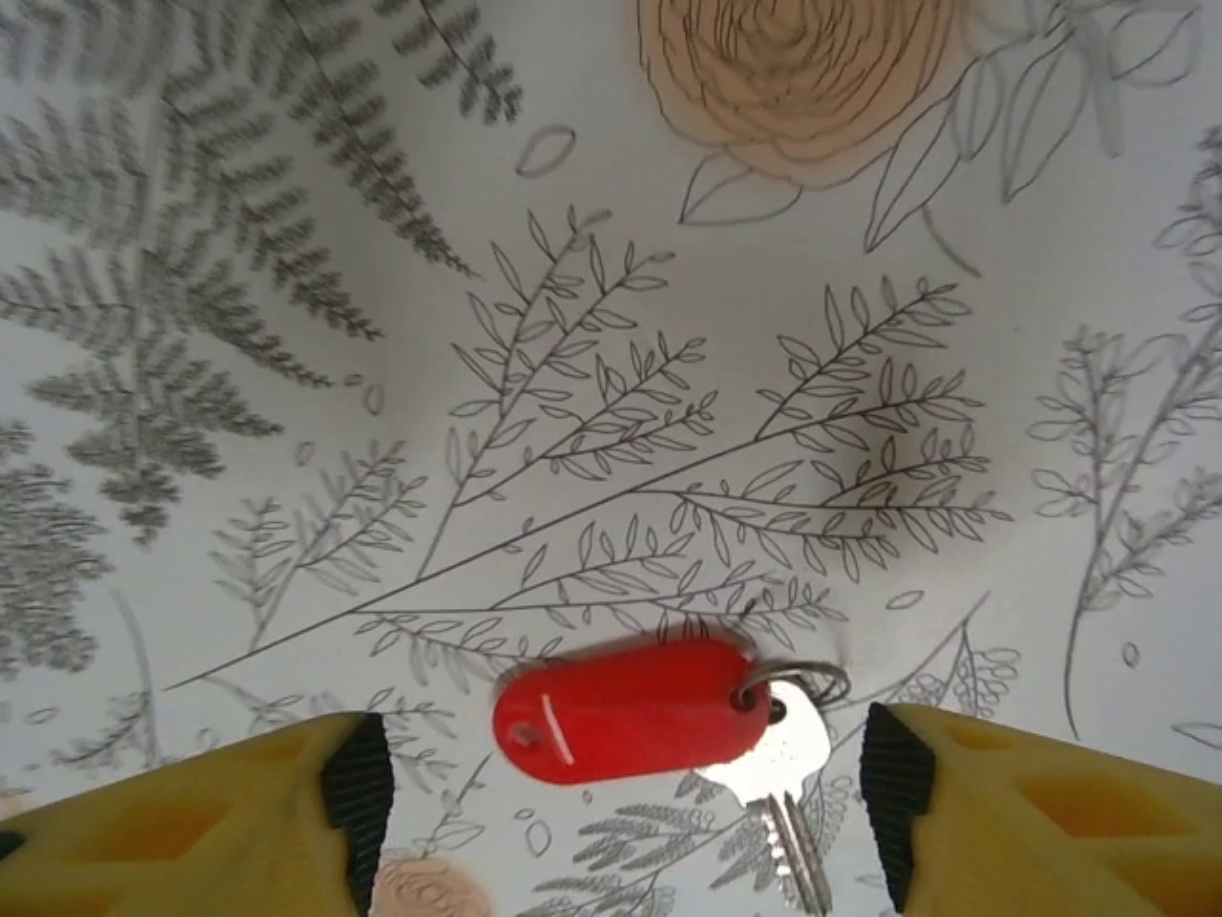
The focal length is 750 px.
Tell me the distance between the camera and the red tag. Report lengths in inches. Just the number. 4.8
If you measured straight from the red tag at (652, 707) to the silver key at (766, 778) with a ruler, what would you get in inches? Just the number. 1.0
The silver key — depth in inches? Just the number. 5.1
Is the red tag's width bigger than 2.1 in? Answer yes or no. No.
